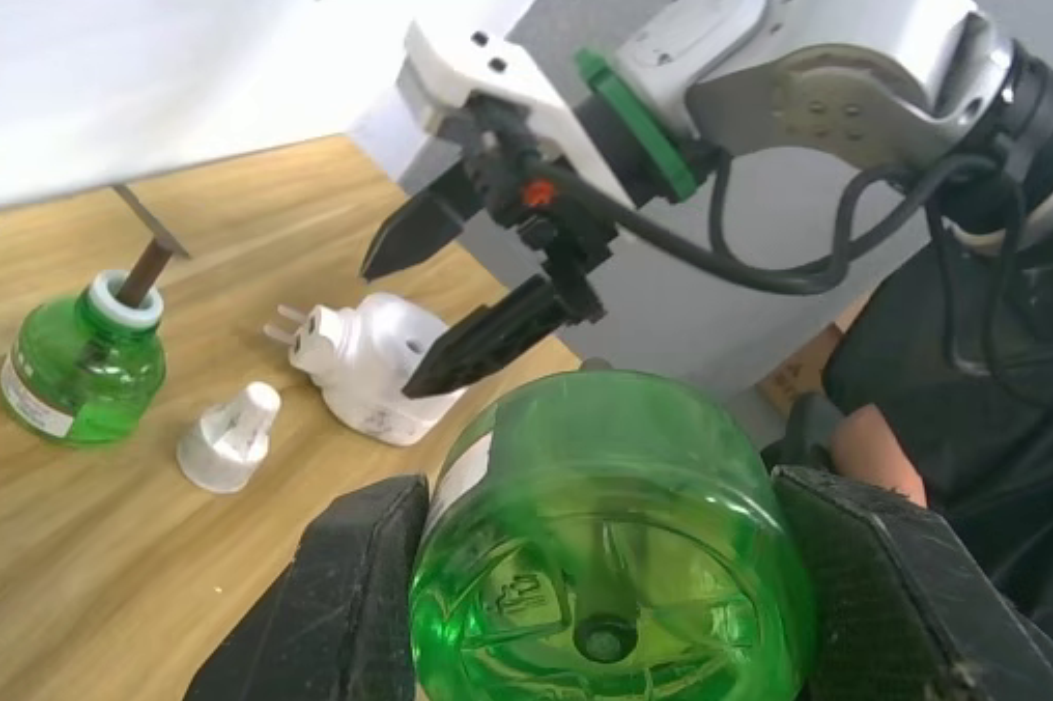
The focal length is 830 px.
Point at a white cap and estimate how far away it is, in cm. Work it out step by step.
Position in the image: (233, 436)
Edge pixels: (194, 484), (274, 389)
Size in the image = √((274 − 194)² + (484 − 389)²) = 124 px
True size ≈ 4.2 cm
Distance from the camera = focal length × true size ÷ size in the image = 830 × 4.2 ÷ 124 = 28.1 cm
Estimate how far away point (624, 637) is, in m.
0.087
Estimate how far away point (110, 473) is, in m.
0.258
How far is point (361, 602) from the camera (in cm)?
7.2
